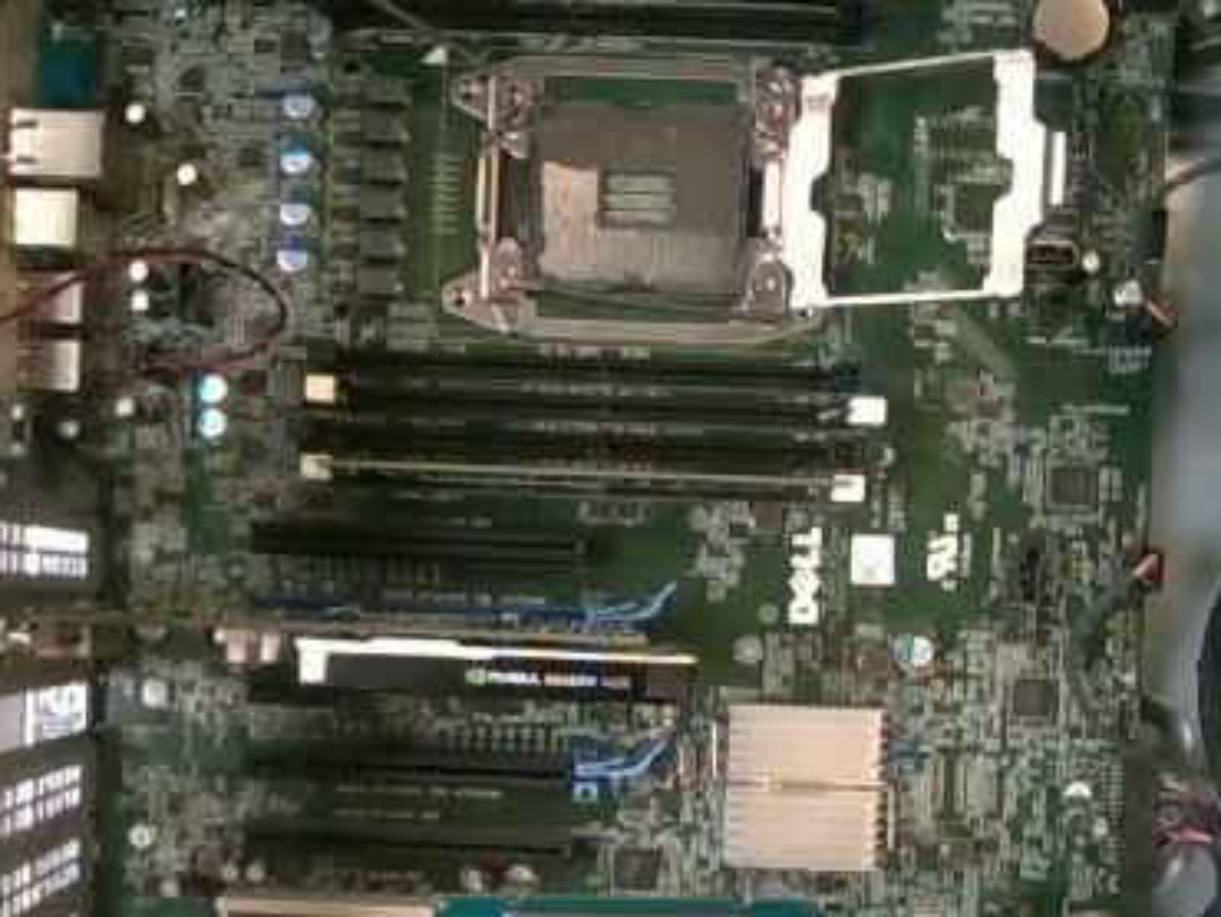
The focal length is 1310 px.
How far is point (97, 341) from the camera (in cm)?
35.4
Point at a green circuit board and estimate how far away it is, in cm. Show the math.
Location: (589, 483)
Opposite edges: (93, 429), (1145, 461)
Apparent size = √((1145 − 93)² + (461 − 429)²) = 1052 px
Physical size ≈ 28.9 cm
Distance from the camera = focal length × physical size ÷ apparent size = 1310 × 28.9 ÷ 1052 = 36.0 cm
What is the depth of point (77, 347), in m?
0.344
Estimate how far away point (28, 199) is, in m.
0.329
